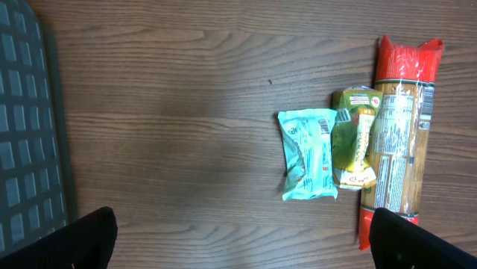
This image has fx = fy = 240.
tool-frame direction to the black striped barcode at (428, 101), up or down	down
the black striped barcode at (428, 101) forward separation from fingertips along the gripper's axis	24 cm
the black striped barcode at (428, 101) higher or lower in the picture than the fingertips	higher
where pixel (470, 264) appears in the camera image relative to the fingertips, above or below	below
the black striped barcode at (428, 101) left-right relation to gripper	right
